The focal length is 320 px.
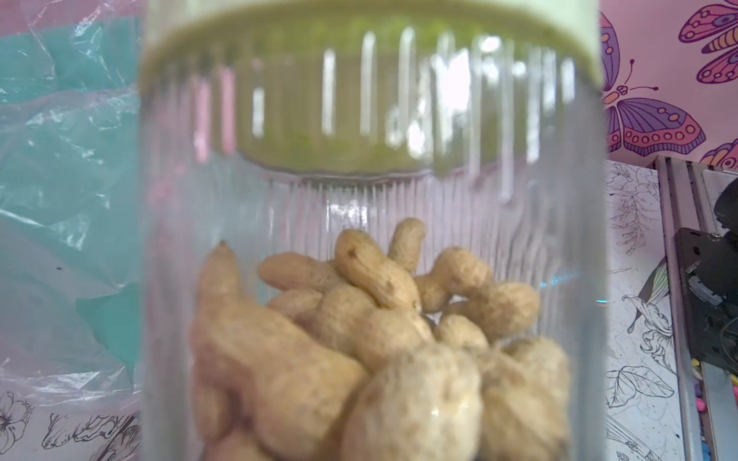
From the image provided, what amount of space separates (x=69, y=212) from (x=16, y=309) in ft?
0.222

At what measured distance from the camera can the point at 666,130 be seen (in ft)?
1.824

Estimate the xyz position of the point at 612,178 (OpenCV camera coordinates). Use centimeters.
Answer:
(40.7, -8.0, 53.2)

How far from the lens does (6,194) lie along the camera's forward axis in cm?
10.9

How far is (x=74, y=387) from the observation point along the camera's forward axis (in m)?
0.188

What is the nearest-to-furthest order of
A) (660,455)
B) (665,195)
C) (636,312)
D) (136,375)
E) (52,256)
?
1. (52,256)
2. (136,375)
3. (660,455)
4. (636,312)
5. (665,195)

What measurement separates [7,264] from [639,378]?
18.07 inches

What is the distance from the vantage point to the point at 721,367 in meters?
0.308

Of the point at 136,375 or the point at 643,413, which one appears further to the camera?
the point at 643,413

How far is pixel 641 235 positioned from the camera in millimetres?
441

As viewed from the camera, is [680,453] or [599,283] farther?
[599,283]

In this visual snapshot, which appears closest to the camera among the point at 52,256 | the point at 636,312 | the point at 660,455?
the point at 52,256

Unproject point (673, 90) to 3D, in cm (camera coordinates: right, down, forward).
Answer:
(49.9, -21.4, 52.4)

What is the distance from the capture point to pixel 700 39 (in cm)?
48.0

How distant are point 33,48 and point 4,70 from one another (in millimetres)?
25

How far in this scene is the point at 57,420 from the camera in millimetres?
302

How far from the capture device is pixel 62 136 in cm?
12.4

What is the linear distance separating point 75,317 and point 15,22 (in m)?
0.229

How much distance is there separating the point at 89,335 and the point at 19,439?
241mm

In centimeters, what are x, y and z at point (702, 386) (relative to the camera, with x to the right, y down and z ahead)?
(31.8, 14.0, 29.7)

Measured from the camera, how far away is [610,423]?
0.278 meters

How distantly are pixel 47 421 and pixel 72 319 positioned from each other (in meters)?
0.248

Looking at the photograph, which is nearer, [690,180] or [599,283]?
[599,283]
